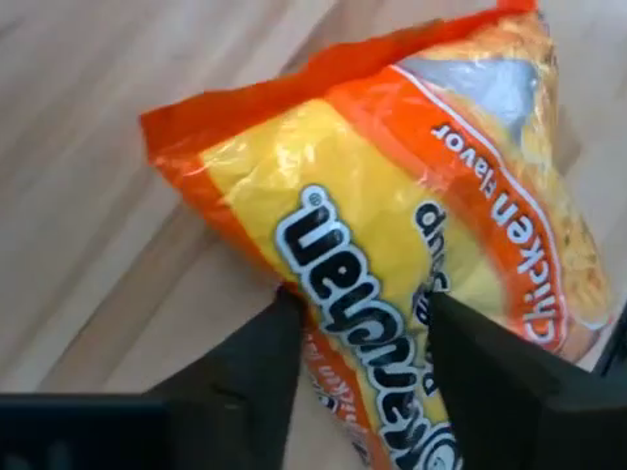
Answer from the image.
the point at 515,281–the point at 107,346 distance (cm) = 10.2
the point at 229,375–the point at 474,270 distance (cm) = 6.7
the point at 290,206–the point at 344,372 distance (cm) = 4.4
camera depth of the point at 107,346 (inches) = 3.9
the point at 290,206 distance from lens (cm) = 8.4
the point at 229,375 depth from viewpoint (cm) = 6.4
